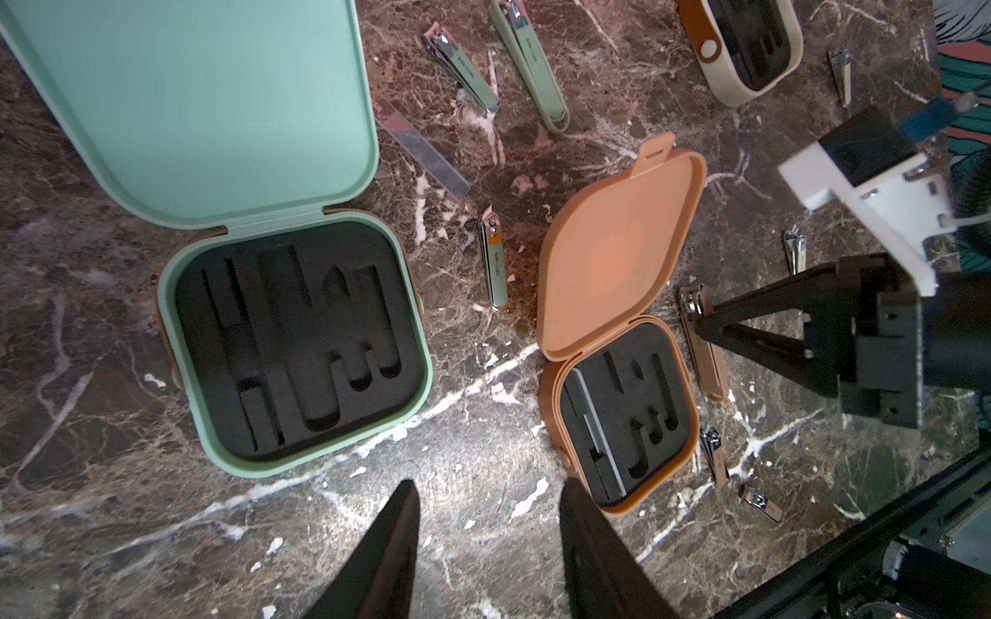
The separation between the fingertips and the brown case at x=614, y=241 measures 133mm.
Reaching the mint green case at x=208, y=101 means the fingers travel 110mm to the left, 92mm up and 93mm forward.
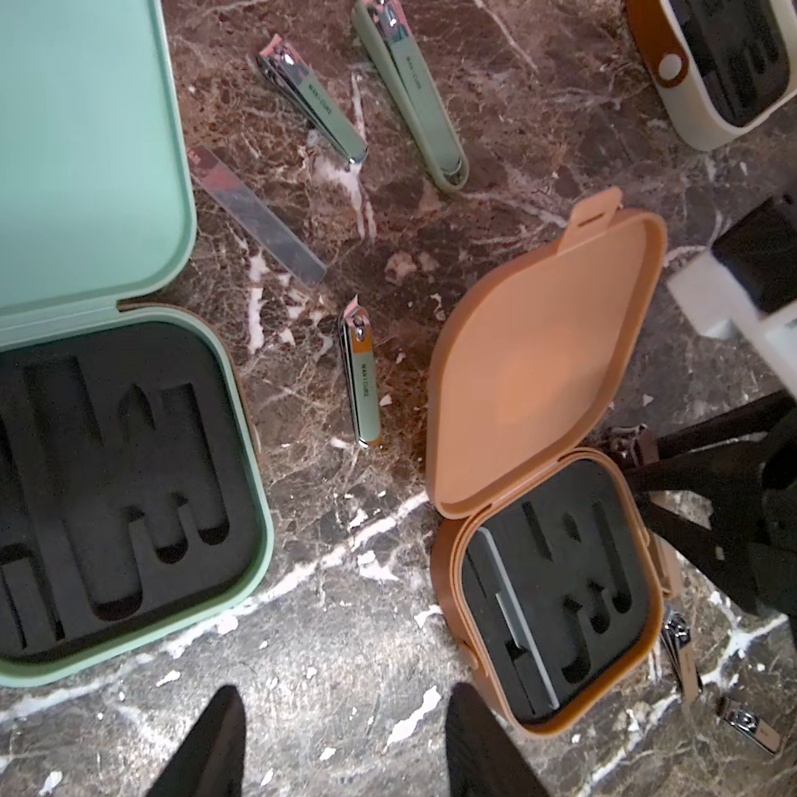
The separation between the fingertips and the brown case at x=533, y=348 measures 135mm.
